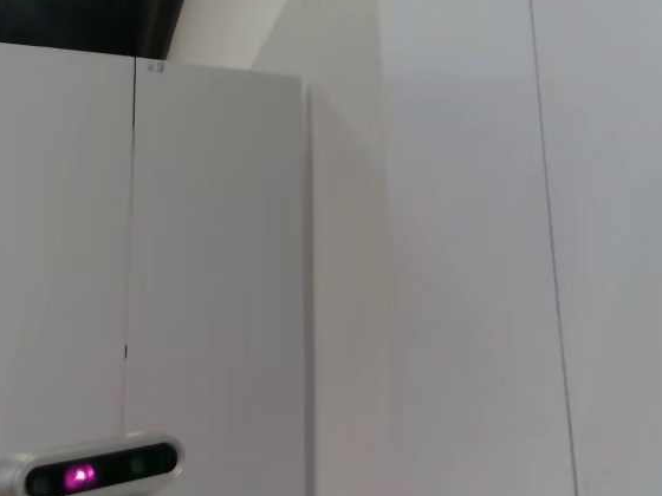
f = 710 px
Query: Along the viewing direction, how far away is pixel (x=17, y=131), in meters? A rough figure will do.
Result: 1.46 meters
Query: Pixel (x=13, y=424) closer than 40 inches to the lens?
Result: no
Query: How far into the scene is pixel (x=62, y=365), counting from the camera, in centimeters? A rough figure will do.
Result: 138 centimeters
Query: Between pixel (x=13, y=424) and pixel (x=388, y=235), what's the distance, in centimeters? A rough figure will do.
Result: 79 centimeters
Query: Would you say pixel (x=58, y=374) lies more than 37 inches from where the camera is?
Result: yes
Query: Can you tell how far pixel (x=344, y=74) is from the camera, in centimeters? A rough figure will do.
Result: 138 centimeters
